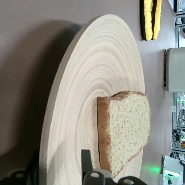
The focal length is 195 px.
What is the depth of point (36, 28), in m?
0.183
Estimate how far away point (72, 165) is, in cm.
20.6
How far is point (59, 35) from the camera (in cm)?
21.5
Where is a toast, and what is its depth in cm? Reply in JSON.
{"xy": [126, 128], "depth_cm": 30.0}
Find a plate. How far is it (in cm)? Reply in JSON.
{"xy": [83, 98], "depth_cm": 22.7}
